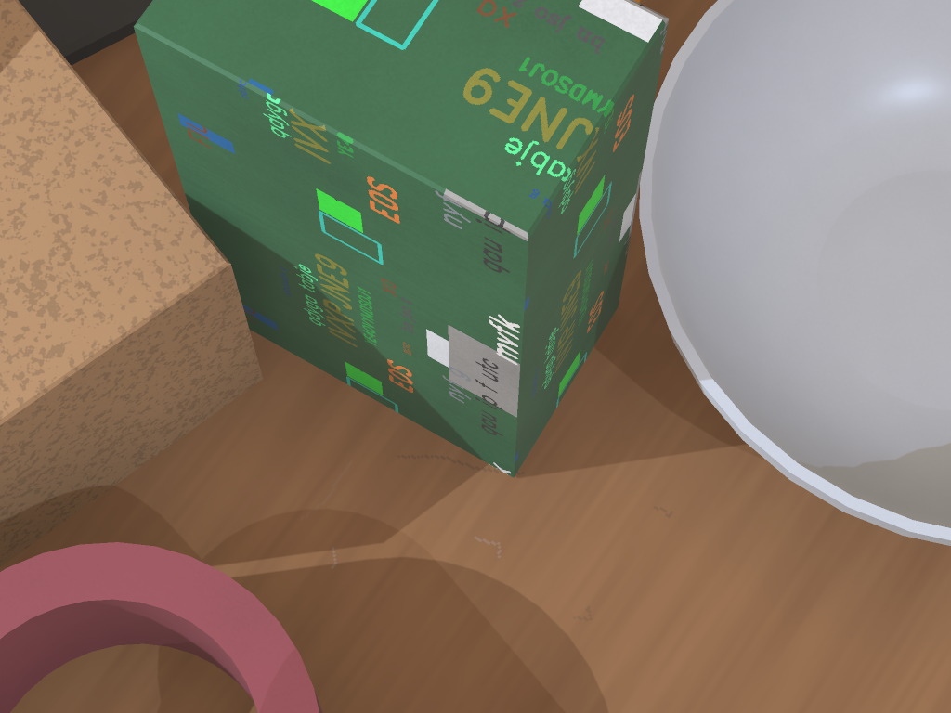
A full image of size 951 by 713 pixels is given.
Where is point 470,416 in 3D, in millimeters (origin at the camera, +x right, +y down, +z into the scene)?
(-1, 15, 524)

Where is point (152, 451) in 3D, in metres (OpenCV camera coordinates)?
(-0.086, 0.025, 0.548)

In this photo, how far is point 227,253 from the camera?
51.7 centimetres

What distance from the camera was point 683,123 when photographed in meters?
0.542

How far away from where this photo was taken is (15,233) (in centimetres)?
48.8

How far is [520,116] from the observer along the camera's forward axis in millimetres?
411

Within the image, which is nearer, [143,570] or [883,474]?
[143,570]

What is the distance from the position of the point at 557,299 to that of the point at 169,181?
15.8 cm

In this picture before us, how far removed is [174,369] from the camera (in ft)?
1.684

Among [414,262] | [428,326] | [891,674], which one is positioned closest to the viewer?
[414,262]

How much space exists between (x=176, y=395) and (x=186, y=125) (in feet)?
0.320

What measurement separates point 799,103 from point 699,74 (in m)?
0.042

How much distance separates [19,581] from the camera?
492 millimetres

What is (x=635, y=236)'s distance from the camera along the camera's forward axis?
576 mm

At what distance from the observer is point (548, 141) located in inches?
16.12

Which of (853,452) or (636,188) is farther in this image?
(853,452)

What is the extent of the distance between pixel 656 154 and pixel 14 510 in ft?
0.607
